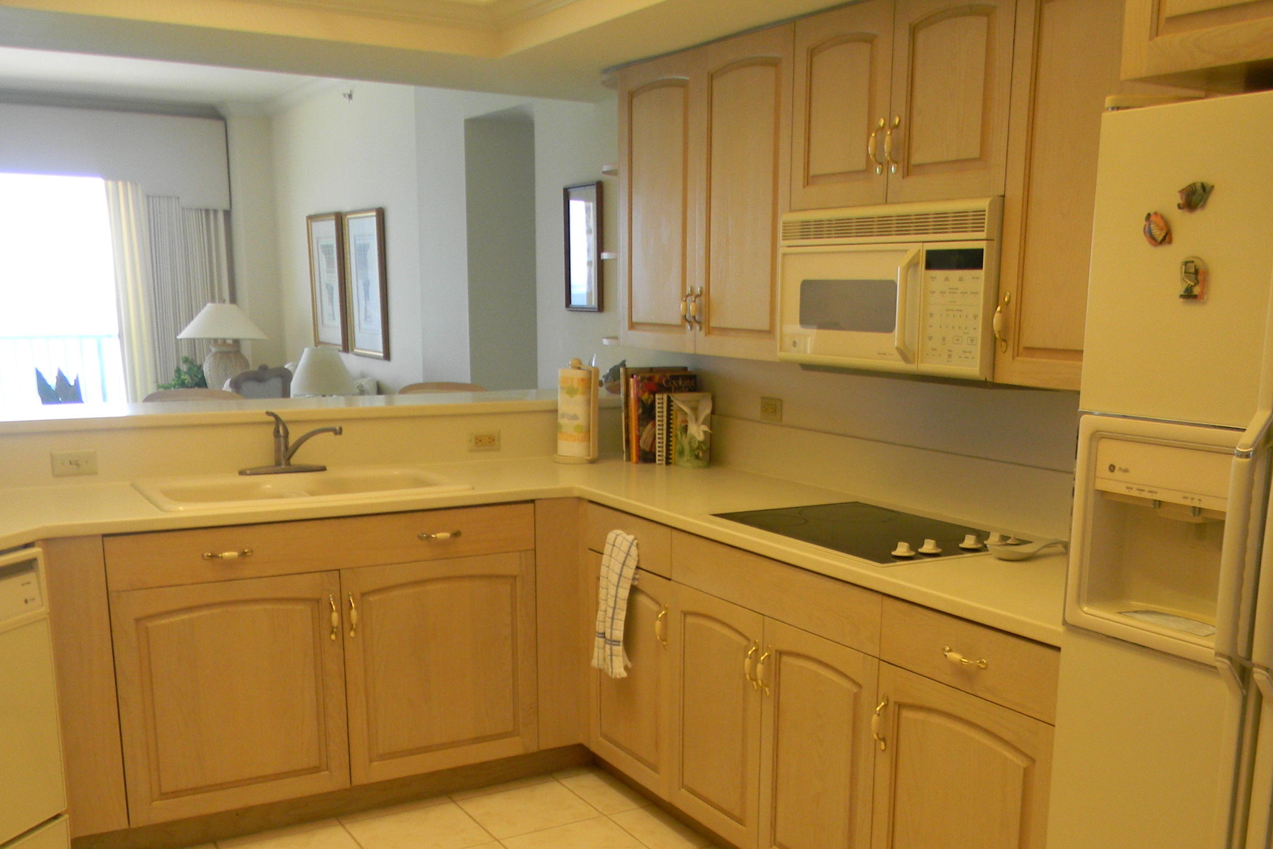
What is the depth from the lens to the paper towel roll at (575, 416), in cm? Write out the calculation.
Opposite edges: (578, 358), (576, 463)
Physical size across the view ≈ 34.7 cm
Size in the image = sqrt((578 - 576)^2 + (463 - 358)^2) = 105 px
Focal length ≈ 1320 px
Distance = focal length * physical size / size in the image = 1320 * 34.7 / 105 = 436.2 cm
